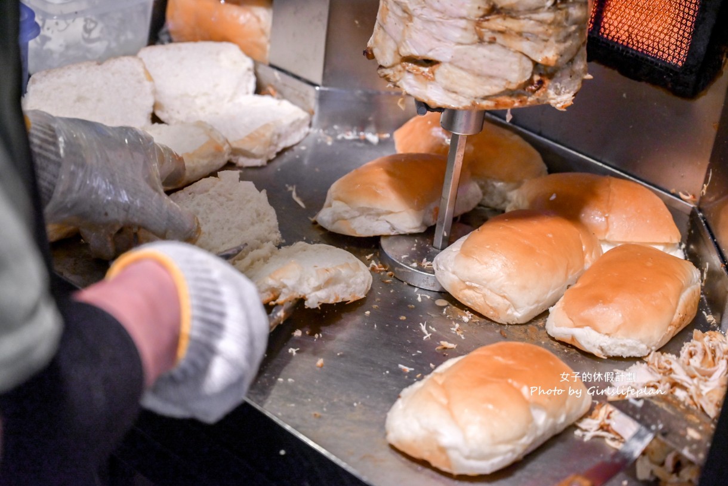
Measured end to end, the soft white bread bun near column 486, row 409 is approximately 13.1 centimetres.
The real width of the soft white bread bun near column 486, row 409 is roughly 7.7 centimetres.
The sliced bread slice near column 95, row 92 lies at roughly 101.9 centimetres from the camera.
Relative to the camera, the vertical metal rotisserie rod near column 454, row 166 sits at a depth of 83.2 centimetres.
